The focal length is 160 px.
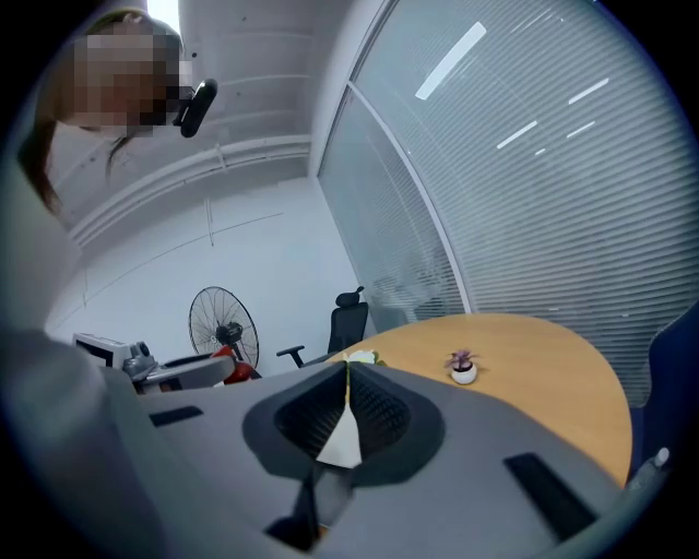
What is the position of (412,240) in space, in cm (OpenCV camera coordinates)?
(34.9, -23.4, 90.6)

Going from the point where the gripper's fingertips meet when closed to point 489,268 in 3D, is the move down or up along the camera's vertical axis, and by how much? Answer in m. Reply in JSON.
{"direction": "up", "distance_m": 0.107}

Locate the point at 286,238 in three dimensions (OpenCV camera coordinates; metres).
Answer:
(-0.718, -0.468, 1.711)

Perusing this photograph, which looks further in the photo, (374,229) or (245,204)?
(245,204)

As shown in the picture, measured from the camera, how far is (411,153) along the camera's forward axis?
2.211 feet

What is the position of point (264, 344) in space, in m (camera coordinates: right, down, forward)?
(-0.884, 0.645, 1.498)

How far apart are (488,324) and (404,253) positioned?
0.620 metres

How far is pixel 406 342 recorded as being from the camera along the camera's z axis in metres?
0.699

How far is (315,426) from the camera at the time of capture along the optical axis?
0.228ft

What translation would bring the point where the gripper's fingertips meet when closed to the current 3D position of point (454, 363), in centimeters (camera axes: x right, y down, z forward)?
(25.8, 14.8, 23.3)

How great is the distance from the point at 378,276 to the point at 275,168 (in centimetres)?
197.7

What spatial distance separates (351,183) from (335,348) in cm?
141.7

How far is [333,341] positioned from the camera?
147.3cm

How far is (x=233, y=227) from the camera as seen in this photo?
157.9 cm

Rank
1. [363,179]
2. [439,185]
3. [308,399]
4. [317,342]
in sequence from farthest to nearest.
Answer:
[317,342], [363,179], [439,185], [308,399]

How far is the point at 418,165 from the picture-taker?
0.671 m

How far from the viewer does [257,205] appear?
168.8cm

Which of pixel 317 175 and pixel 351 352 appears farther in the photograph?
pixel 317 175

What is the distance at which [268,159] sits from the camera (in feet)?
4.941

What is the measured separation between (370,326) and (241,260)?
1.564 meters

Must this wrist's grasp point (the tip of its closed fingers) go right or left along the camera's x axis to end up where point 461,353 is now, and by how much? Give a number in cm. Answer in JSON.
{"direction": "right", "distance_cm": 28.1}

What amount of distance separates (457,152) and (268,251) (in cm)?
176.5

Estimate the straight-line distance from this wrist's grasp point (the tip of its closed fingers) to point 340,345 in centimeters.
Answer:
135.9

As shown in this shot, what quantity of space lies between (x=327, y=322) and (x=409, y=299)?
3.023 feet

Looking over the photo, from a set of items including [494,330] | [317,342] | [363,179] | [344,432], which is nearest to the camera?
[344,432]

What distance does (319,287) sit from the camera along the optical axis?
1.710m

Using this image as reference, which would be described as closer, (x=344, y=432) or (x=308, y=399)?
(x=308, y=399)
